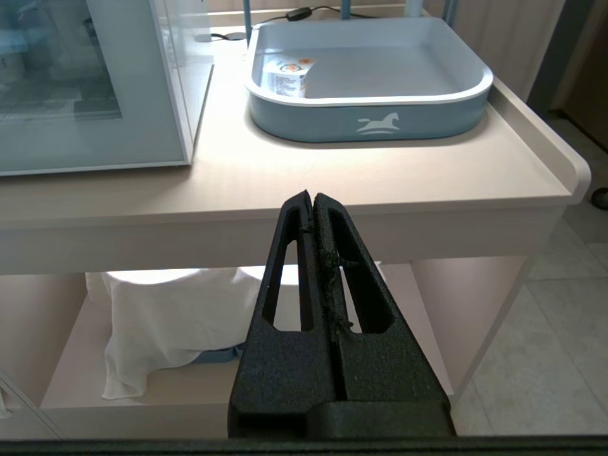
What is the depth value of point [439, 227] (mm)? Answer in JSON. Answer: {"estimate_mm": 489}
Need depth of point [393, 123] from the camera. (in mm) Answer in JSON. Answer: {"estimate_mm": 537}
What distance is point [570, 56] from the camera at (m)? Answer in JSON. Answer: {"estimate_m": 2.202}
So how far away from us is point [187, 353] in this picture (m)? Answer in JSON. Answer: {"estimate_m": 0.801}
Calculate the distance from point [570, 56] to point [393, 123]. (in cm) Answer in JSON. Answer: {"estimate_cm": 221.8}
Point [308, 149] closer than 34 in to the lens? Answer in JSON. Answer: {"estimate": true}
